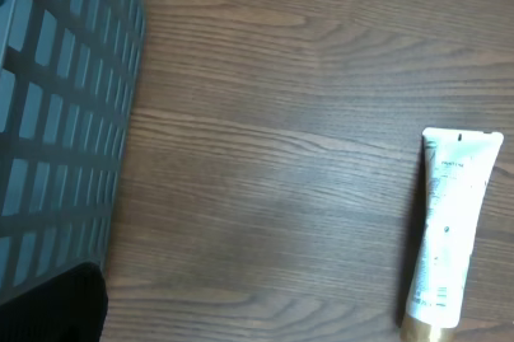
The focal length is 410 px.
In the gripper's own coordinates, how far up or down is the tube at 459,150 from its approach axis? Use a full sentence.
The up/down offset of the tube at 459,150 from the tool axis, in the end effector's frame, is 11.2 cm down.
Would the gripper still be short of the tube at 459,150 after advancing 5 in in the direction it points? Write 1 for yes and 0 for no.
1
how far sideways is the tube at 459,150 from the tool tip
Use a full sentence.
In the left-right direction, the tube at 459,150 is displaced from the claw by 13.9 cm to the right.
